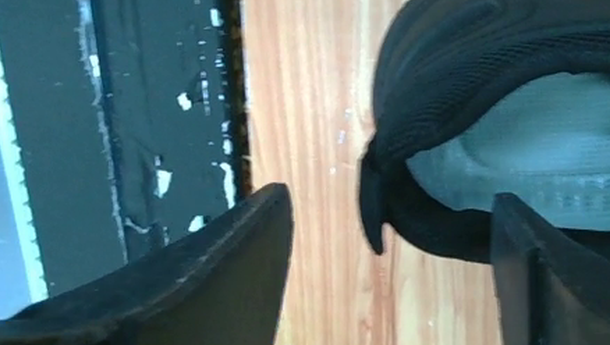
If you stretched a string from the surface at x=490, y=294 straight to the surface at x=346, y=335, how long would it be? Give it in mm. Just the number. 76
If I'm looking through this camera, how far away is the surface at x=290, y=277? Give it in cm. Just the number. 29.6
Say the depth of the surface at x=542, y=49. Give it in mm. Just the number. 129
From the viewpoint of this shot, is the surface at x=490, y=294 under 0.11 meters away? no
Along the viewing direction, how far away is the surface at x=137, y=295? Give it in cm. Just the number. 8.9
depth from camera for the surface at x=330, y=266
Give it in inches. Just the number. 11.2
